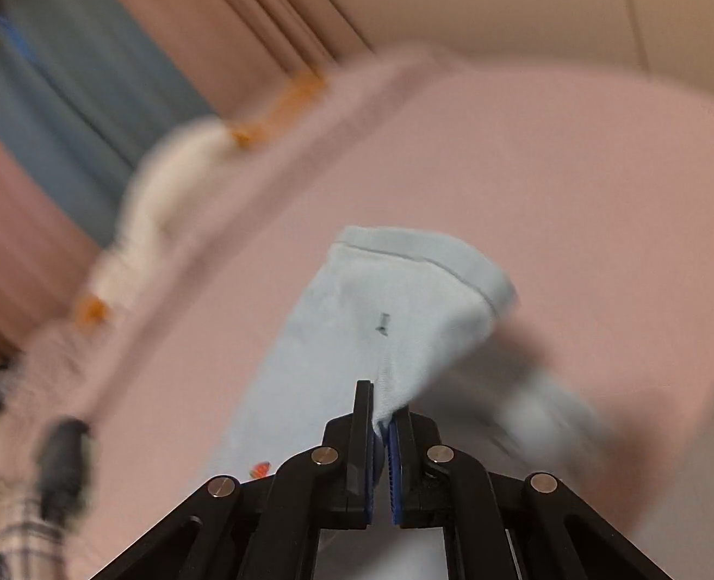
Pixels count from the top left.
camera depth of point x=265, y=53 (mm):
1183
point x=532, y=274 depth estimate (mm):
172
measured depth of point x=472, y=416 (mm):
146
camera range to point x=331, y=132 (mm):
609
depth to point x=289, y=252 (mm):
382
distance from camera to point x=262, y=214 (mm):
555
direct distance point x=331, y=132–point x=289, y=252 (mm):
351
